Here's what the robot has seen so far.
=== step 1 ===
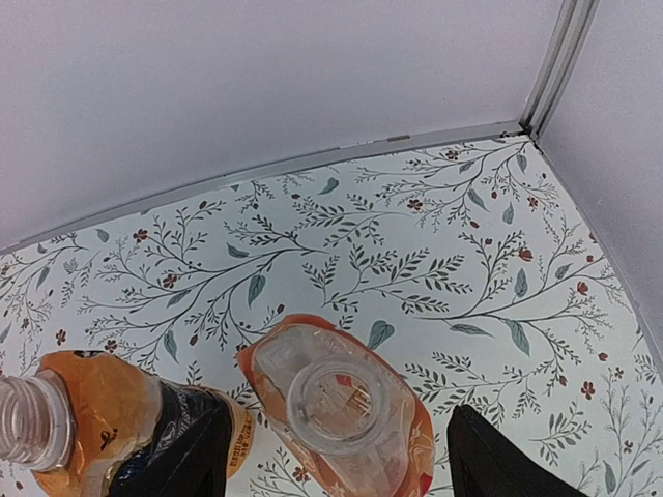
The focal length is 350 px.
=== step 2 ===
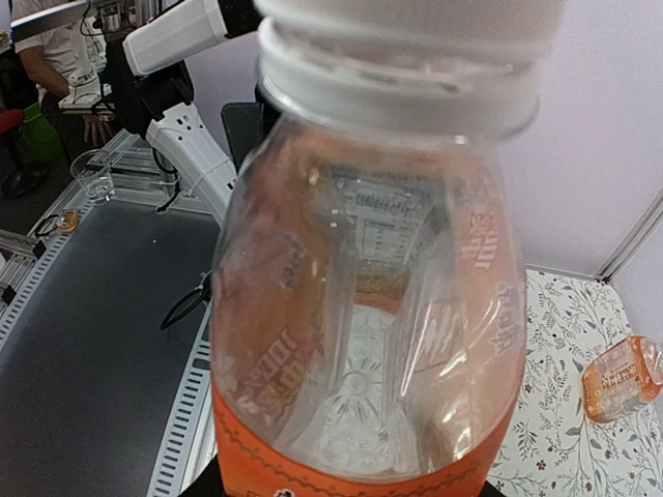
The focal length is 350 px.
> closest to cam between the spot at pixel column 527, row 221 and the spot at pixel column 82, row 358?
The spot at pixel column 82, row 358
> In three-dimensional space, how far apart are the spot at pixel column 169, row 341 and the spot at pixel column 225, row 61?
Approx. 44.8 cm
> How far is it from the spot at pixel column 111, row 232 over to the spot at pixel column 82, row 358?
Approx. 26.0 cm
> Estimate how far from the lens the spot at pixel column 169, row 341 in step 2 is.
Approx. 45.9 cm
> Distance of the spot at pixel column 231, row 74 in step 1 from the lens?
Approx. 29.8 cm
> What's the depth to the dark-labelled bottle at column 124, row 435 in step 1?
Approx. 9.5 cm
